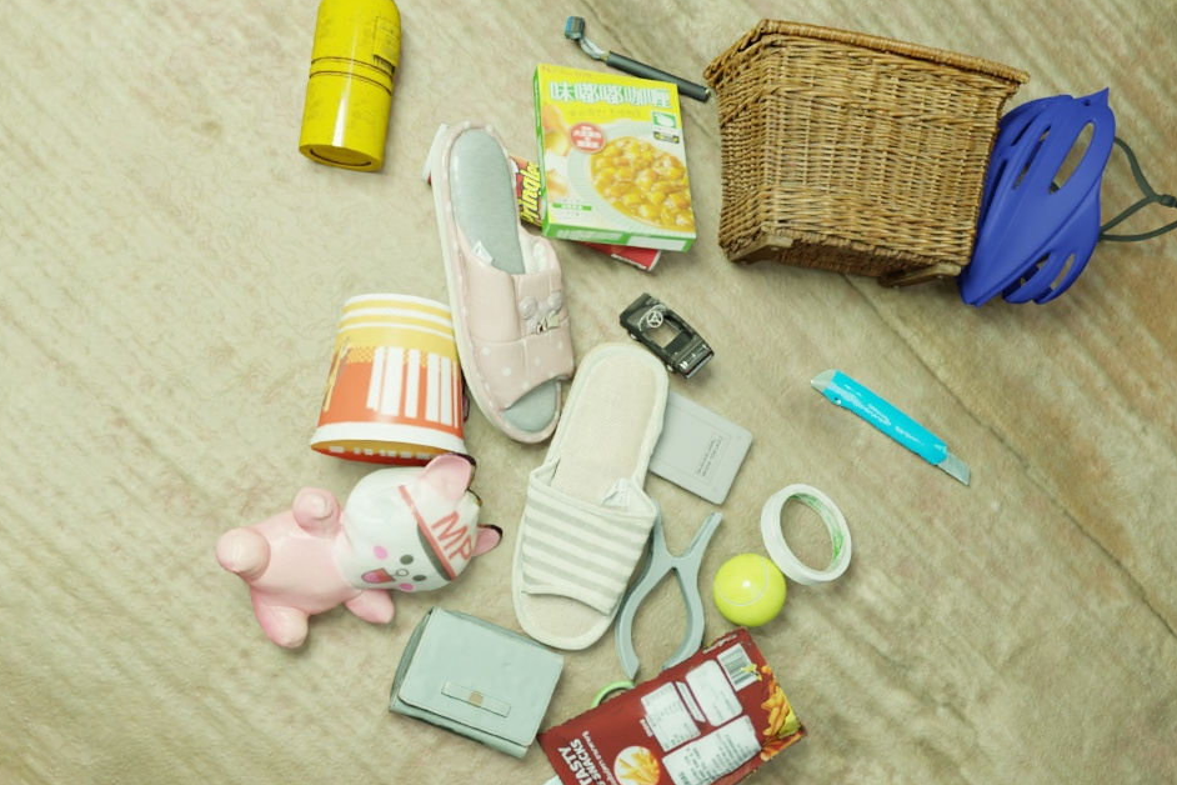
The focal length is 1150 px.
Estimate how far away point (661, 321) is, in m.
1.00
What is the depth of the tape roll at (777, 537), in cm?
104.3
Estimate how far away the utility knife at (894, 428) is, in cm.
109.2
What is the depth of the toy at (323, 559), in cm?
94.1
